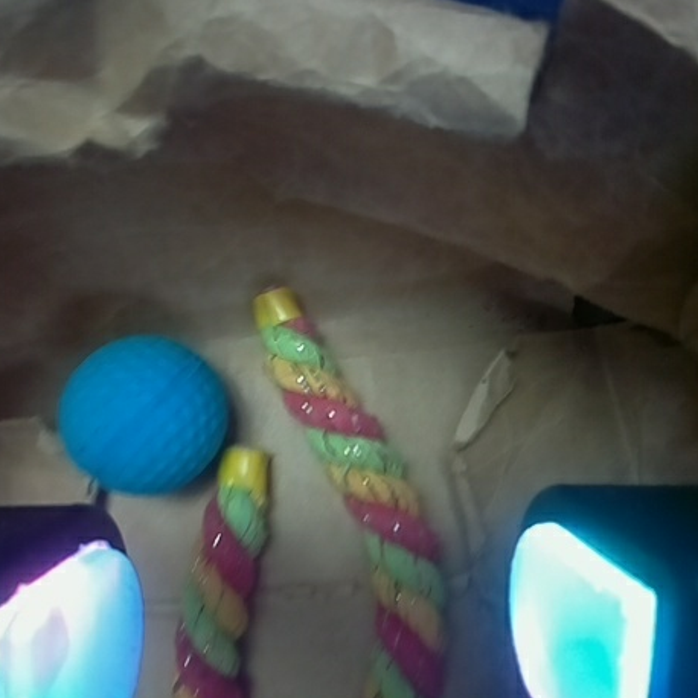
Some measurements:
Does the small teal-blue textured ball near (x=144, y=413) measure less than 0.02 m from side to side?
no
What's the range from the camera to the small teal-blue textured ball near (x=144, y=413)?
About 11.1 cm from the camera.
